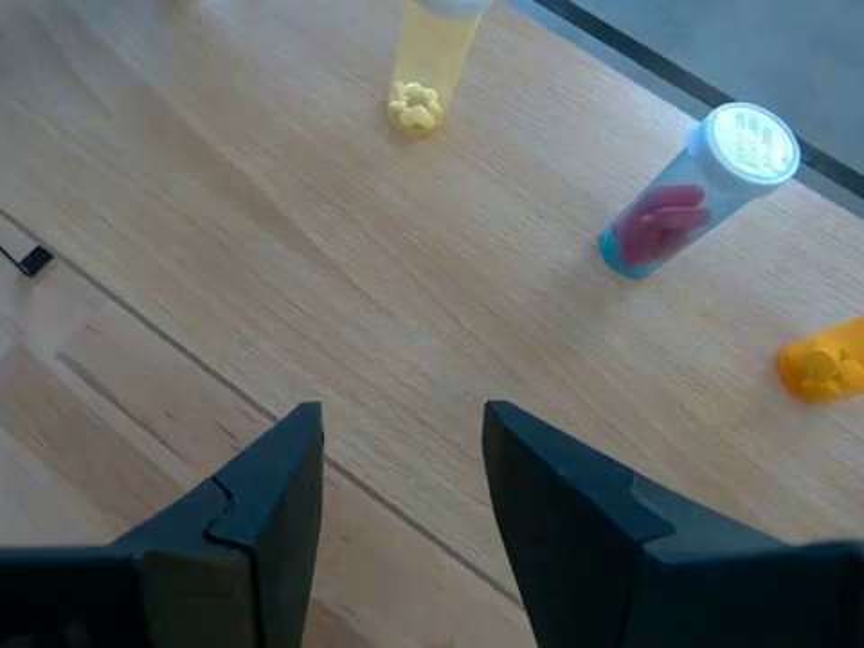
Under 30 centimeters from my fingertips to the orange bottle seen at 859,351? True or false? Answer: True
